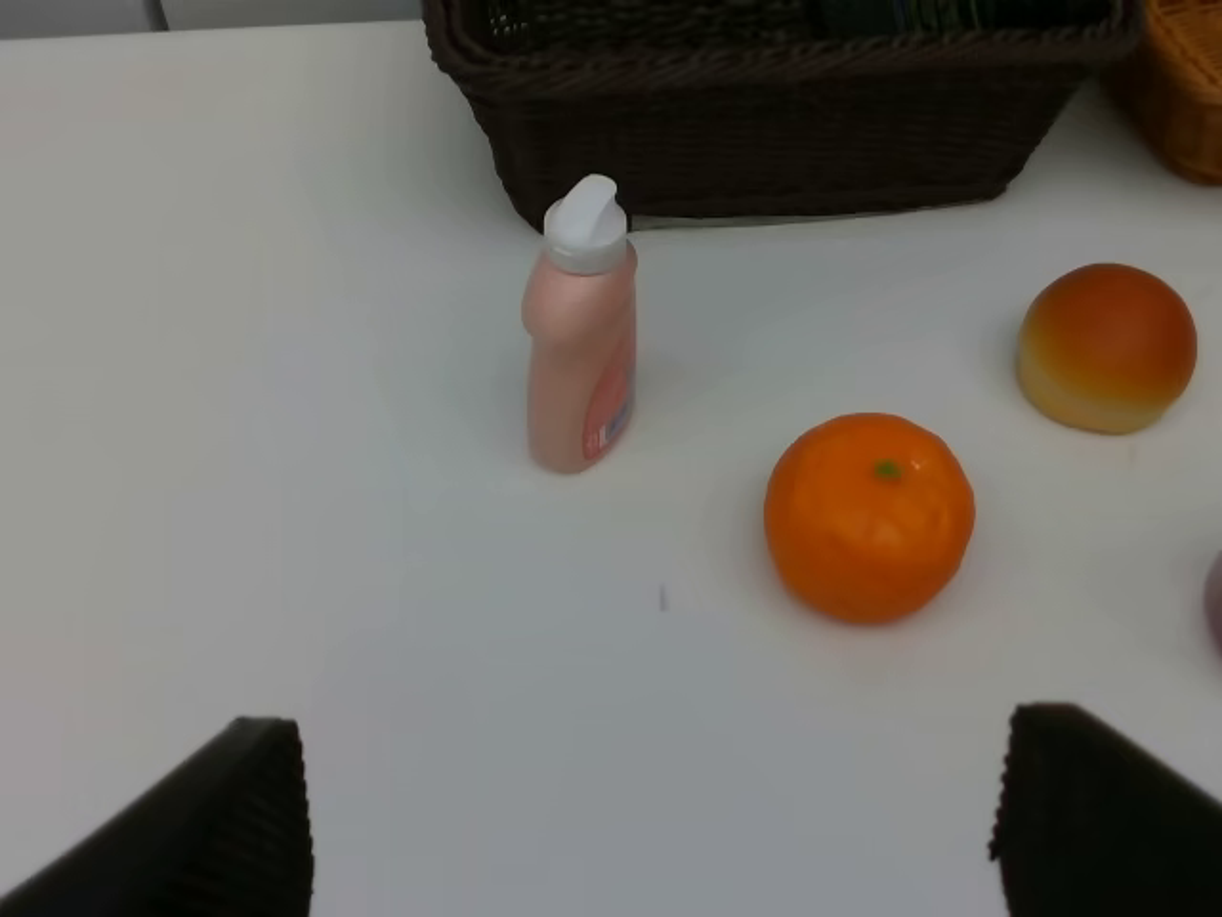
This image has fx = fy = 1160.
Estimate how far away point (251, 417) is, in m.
0.464
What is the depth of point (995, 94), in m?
0.485
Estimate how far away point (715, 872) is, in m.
0.361
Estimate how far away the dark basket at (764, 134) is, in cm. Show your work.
Physical size ≈ 24.8 cm
Edge pixels: (474, 113), (1058, 113)
Size in the image = 1058 - 474 = 584 px
Distance = focal length * physical size / size in the image = 1160 * 24.8 / 584 = 49.3 cm
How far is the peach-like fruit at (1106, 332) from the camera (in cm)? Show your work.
Physical size ≈ 6.7 cm
Edge pixels: (1106, 264), (1106, 434)
Size in the image = 434 - 264 = 170 px
Distance = focal length * physical size / size in the image = 1160 * 6.7 / 170 = 45.7 cm
